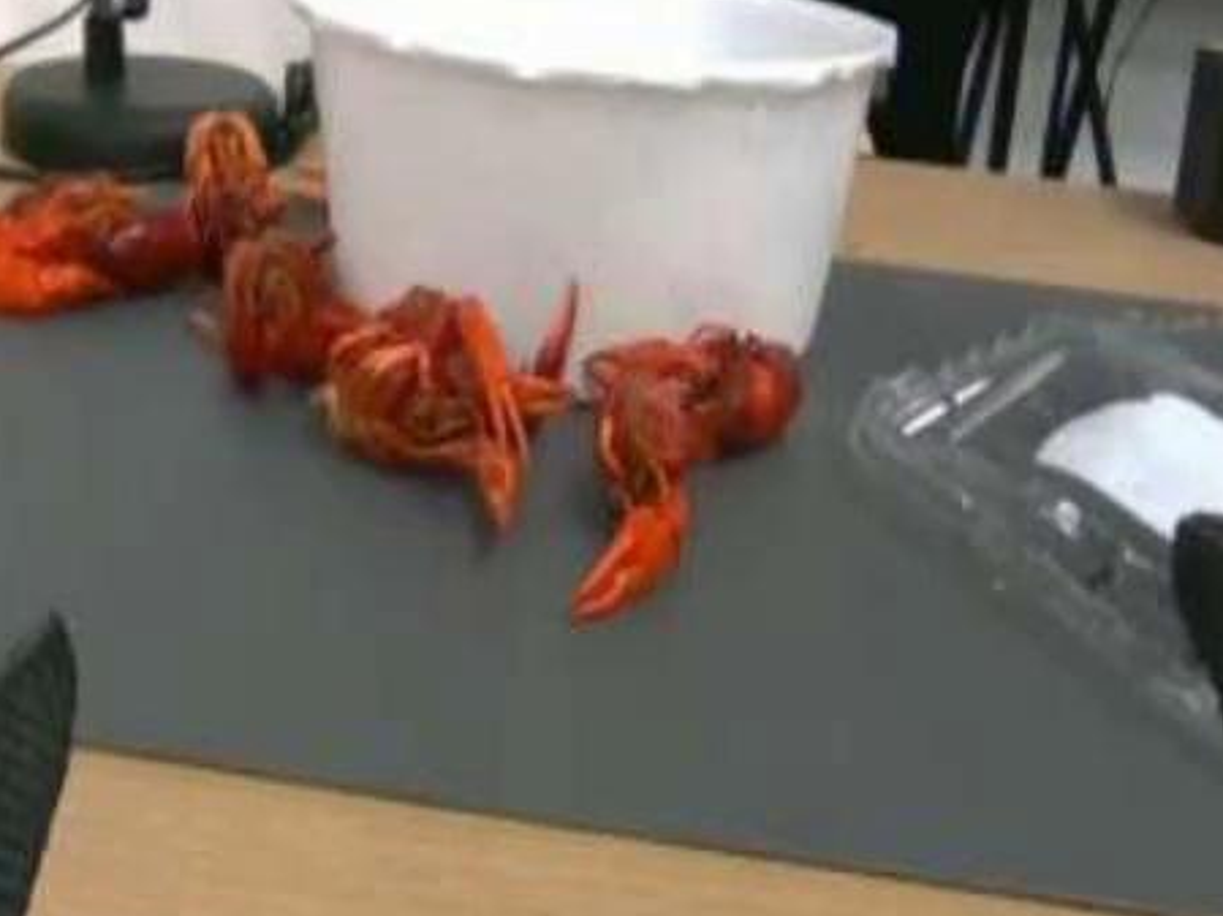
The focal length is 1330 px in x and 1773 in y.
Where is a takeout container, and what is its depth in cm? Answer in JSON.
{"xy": [547, 123], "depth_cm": 40.7}
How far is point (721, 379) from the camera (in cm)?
42.1
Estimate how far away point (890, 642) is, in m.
0.340
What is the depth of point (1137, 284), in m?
0.630
